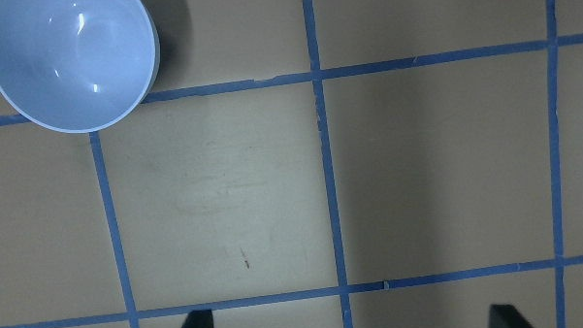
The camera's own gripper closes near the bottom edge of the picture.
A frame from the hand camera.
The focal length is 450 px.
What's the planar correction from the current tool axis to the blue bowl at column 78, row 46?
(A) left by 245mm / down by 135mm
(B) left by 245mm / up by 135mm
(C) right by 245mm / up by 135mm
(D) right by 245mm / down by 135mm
(B)
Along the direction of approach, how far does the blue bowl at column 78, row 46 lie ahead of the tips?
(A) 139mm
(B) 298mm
(B)
